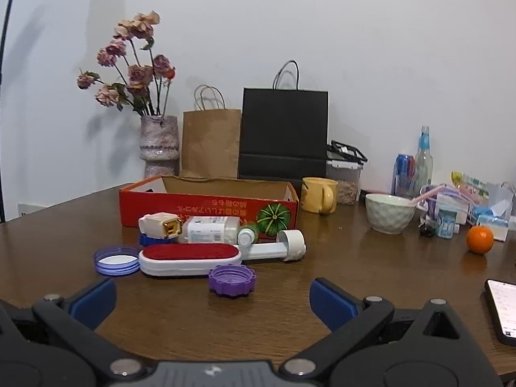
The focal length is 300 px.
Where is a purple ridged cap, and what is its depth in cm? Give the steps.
Pixel: (232, 280)
Edge pixels: (208, 279), (255, 283)
Apparent size = sqrt((255 - 208)**2 + (283 - 279)**2) = 47 px
Real size ~ 5.2 cm
Distance from the camera = focal length * real size / apparent size = 300 * 5.2 / 47 = 33.2 cm
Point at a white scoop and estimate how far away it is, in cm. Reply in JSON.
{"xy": [289, 245], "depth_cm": 39.8}
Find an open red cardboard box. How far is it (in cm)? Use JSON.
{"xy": [205, 205], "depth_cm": 51.2}
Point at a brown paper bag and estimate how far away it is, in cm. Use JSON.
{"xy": [212, 143], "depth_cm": 91.2}
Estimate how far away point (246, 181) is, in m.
0.728
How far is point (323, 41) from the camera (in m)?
0.800
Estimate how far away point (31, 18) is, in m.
1.084
